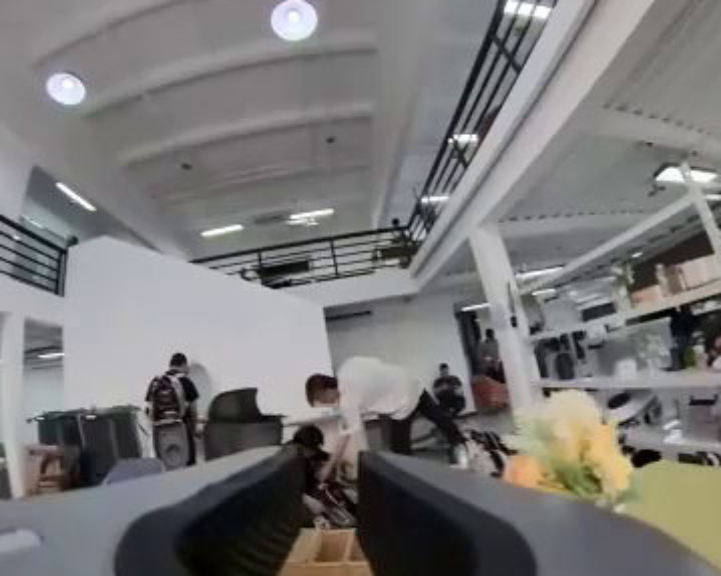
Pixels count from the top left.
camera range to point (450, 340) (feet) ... 19.9
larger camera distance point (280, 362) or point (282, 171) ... point (282, 171)
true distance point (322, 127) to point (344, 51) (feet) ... 5.4
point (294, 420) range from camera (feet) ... 10.3
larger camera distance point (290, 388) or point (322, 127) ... point (322, 127)
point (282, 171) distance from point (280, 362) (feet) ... 16.3
